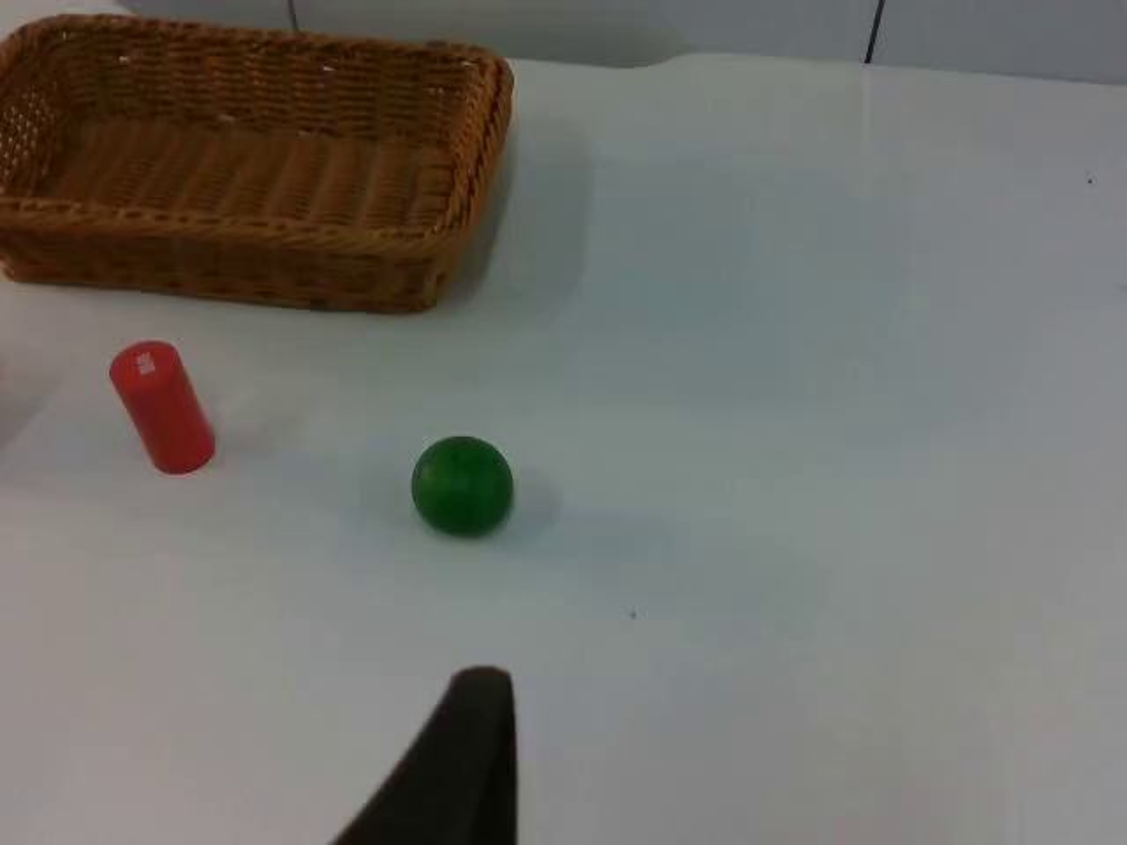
**Question:** need width of the cylinder at (164,411)
Answer in meters.
**Answer:** roughly 0.029 m

**Question:** need width of the ball at (462,488)
Answer in meters.
**Answer:** roughly 0.042 m

**Question:** Of the cylinder at (164,411) and the basket at (249,159), which sits deeper in the scene?
**Answer:** It would be the basket.

**Question:** Estimate the true distance between the ball at (462,488) and the basket at (249,159). Answer in meters.
**Answer:** The distance is about 0.318 m.

**Question:** In this picture, how far from the camera is the ball at (462,488)? Answer in meters.
**Answer:** The camera is 0.447 m from the ball at (462,488).

